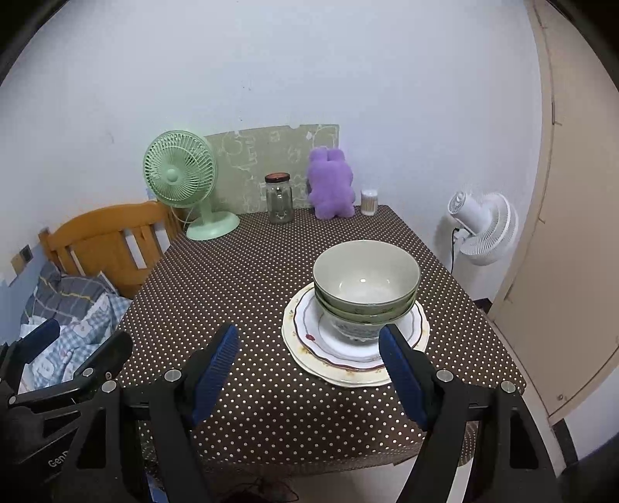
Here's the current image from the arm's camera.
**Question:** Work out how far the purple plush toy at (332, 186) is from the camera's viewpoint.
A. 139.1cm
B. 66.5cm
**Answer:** B.

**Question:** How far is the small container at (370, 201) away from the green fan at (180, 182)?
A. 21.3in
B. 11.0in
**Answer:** A.

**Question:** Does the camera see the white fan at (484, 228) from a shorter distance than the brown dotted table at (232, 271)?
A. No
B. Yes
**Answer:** A.

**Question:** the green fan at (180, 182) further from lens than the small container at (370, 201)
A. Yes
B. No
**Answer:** B.

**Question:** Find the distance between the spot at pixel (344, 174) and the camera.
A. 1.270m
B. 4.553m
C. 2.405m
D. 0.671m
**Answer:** D.

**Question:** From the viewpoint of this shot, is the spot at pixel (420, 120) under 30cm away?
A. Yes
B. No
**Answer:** B.

